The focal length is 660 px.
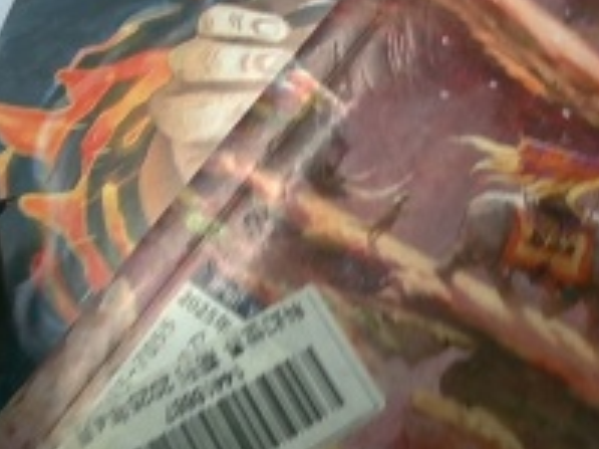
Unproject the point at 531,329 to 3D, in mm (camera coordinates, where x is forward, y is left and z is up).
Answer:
(97, -34, -15)

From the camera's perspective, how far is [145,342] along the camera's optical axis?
95 mm

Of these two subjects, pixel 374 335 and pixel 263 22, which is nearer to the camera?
pixel 374 335

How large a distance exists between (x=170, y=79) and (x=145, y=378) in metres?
0.051

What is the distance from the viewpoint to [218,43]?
0.116 meters

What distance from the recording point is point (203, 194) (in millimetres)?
103

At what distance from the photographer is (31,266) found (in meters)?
0.100

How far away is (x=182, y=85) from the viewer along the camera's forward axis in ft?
0.369

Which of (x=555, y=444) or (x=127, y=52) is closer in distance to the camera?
(x=555, y=444)

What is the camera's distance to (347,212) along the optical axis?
101mm

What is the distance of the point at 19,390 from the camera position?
8.3 centimetres

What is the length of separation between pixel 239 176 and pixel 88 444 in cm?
4.5

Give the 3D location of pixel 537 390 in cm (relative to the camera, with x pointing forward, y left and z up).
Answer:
(9.5, -3.4, -2.4)

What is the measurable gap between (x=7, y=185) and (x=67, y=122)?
1.4 centimetres

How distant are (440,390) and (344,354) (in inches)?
0.57

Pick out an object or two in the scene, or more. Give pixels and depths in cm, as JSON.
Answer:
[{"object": "barcode label", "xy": [230, 417], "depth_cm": 9.2}, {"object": "flame-patterned magazine", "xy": [130, 58], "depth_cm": 11.4}]

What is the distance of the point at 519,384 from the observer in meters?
0.095
